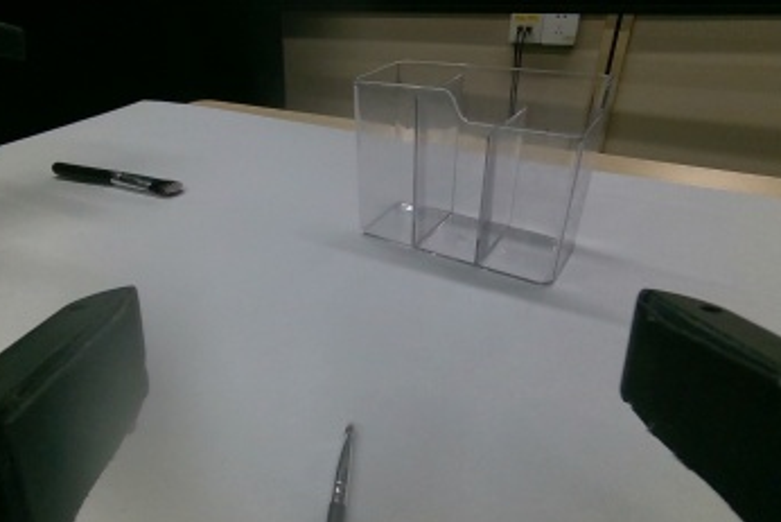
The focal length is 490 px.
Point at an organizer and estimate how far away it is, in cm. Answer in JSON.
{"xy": [477, 132], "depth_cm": 24.8}
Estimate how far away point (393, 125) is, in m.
0.276
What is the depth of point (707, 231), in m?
0.311
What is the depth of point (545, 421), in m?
0.197
